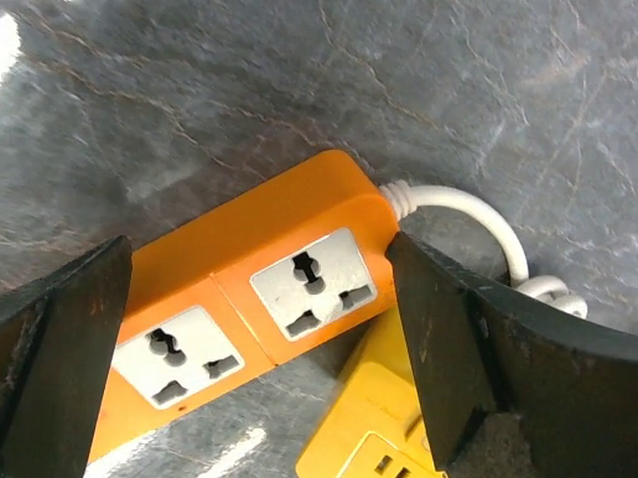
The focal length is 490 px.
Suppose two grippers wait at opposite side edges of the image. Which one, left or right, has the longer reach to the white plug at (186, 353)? Right.
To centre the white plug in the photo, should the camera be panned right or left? Left.
